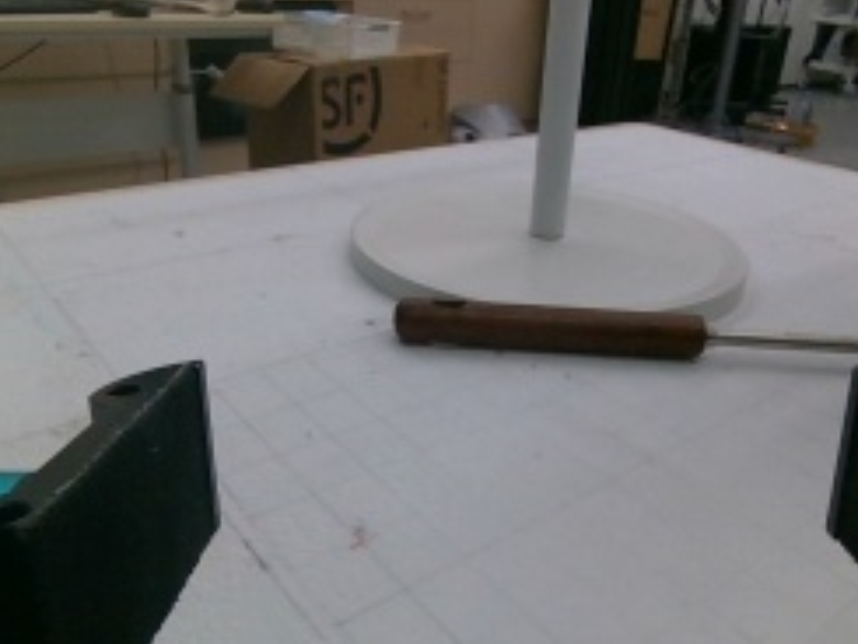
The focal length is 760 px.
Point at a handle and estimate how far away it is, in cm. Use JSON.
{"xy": [436, 320], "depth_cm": 30.2}
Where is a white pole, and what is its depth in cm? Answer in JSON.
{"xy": [569, 22], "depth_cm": 35.6}
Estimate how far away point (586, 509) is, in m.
0.218
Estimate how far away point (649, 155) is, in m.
0.676
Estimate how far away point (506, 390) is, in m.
0.278
